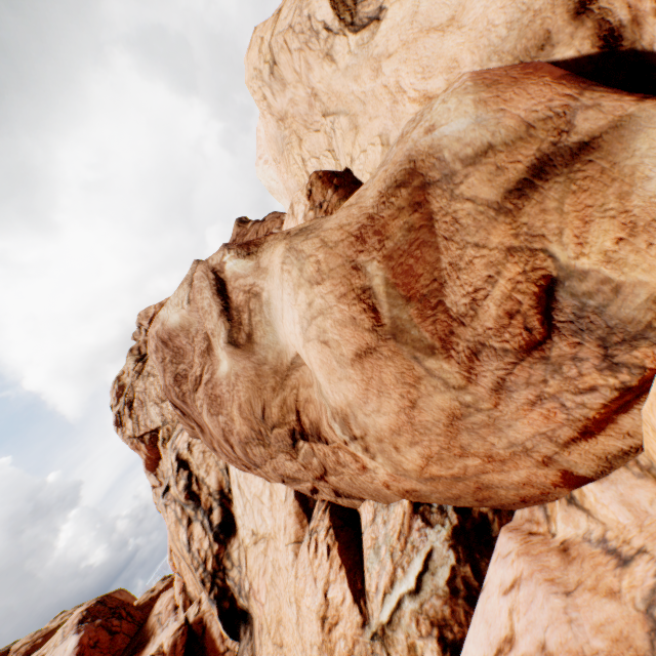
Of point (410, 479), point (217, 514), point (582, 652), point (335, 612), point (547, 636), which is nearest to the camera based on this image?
point (582, 652)

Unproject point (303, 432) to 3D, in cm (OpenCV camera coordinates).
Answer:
(-62, 266, 838)

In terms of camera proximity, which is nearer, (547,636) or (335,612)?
(547,636)

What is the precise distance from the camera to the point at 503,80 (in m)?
5.42

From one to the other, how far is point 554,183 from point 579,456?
14.2ft

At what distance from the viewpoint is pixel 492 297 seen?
17.1ft

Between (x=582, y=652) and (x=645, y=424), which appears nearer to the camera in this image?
(x=582, y=652)

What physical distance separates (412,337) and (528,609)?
177 inches

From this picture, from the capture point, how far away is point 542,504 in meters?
6.45

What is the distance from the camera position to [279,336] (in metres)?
8.73

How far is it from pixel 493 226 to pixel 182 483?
54.2 feet

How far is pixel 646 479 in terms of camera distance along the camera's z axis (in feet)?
15.7

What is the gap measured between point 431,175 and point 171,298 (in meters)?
10.2

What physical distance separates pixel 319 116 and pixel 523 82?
8.56 meters

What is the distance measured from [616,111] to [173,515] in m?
19.9

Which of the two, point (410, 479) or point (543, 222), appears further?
point (410, 479)

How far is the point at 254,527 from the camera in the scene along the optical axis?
12602mm

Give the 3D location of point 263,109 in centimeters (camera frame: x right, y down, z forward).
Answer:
(-278, -949, 1423)

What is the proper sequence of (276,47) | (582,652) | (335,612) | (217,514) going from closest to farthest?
(582,652), (335,612), (276,47), (217,514)

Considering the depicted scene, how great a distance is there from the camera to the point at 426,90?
25.6ft

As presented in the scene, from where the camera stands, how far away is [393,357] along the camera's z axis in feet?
18.7

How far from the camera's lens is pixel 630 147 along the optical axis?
15.6ft

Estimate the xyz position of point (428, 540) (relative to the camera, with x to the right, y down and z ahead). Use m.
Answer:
(2.21, 4.65, 7.17)
